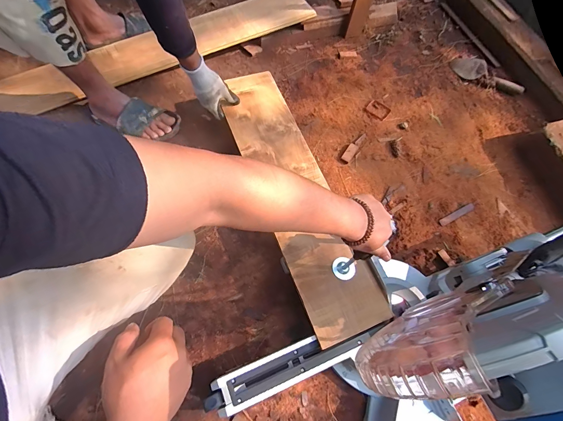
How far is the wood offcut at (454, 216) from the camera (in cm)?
83.0
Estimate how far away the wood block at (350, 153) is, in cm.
88.0
